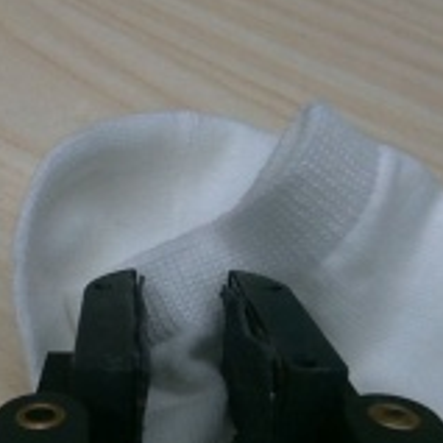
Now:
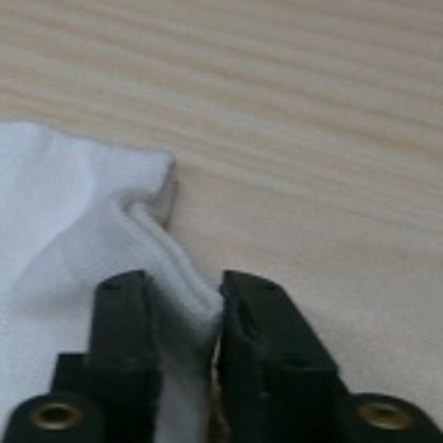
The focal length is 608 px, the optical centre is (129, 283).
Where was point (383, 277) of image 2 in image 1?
out of view
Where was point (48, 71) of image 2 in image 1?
[428, 124]
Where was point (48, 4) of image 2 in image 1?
[412, 40]
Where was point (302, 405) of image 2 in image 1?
on the gripper
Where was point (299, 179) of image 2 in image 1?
out of view
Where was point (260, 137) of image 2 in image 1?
out of view
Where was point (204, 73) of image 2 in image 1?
out of view
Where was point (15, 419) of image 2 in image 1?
on the gripper
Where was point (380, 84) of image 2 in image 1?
out of view
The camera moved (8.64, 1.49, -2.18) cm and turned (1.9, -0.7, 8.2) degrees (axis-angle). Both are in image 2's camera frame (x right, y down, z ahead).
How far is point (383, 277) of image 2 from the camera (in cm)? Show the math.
Same point in image 1: out of view, so can't triangulate
Depth by eye ≈ 12.3 cm
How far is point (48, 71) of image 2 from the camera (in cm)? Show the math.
Same point in image 1: (428, 124)
Lens distortion: small
With the camera's turn undone = (428, 124) rotated by (-1.9, 0.7, -8.2) degrees = (410, 103)
Disparity in x = 410 - 48 = 362 px
Pixels from centre = 410 - 129 = 281 px
Depth = (focal length * move right - pixels from centre * move ahead) / disparity = (608 * 8.64 - 281 * (-2.18)) / 362 = (5253.12 - (-612.58)) / 362 = 5865.7 / 362 = 16.2 cm
